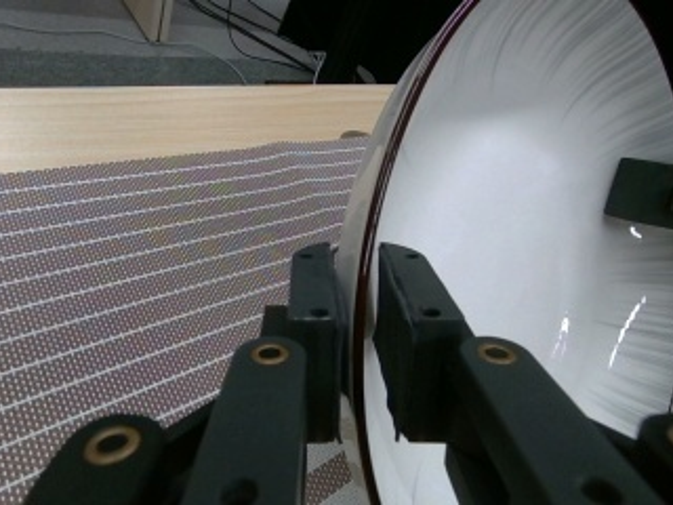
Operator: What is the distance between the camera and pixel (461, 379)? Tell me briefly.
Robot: About 69 mm.
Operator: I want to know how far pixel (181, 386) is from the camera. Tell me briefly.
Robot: 185 mm, roughly.
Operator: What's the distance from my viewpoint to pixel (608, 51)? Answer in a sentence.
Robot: It's 164 mm away.
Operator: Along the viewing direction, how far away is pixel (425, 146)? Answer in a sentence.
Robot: The camera is 143 mm from pixel (425, 146).
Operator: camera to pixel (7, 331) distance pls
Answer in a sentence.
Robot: That's 171 mm.
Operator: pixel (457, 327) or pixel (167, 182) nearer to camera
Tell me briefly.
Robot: Pixel (457, 327), I think.
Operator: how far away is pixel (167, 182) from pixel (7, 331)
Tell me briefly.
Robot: approx 113 mm
